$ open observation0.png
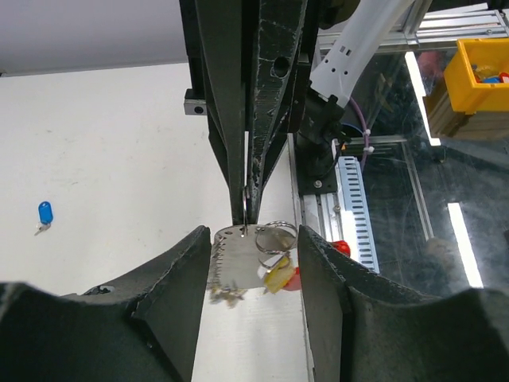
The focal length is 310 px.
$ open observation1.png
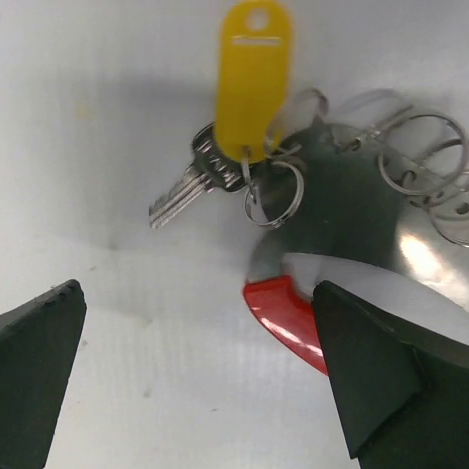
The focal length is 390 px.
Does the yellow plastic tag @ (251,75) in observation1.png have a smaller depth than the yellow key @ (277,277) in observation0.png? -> Yes.
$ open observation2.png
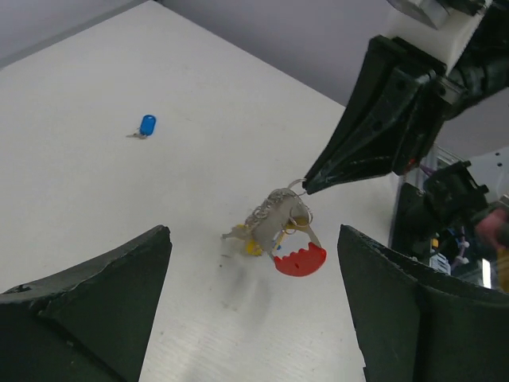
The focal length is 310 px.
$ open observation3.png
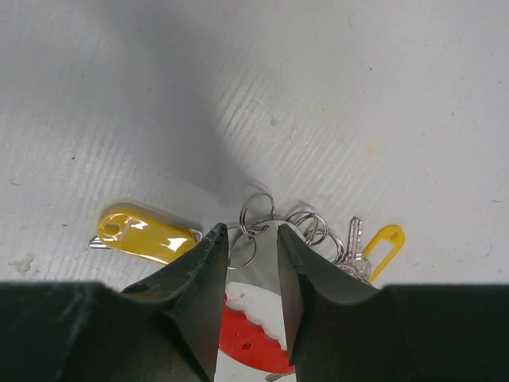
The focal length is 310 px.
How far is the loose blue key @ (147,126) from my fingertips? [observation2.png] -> Approximately 16.9 inches.
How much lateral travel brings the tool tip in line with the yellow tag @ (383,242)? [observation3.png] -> Right 3.5 inches.
